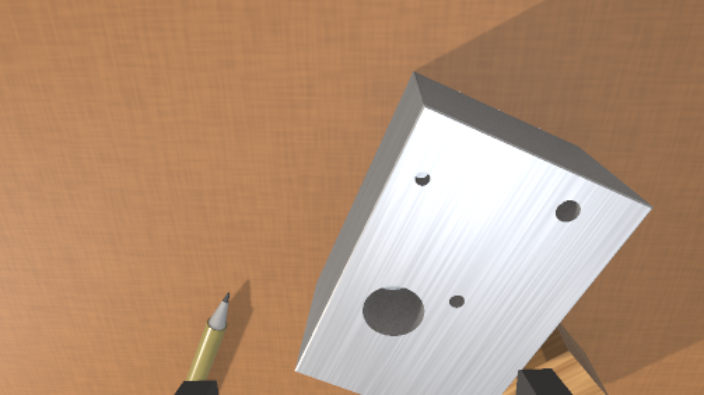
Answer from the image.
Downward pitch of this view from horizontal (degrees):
66
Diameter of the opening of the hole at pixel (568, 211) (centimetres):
0.7
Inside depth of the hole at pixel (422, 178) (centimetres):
0.6
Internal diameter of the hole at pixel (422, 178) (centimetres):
0.4
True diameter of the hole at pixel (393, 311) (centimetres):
2.0
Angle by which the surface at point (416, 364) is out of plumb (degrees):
90
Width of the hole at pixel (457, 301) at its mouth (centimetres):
0.5
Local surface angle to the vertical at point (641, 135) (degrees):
90
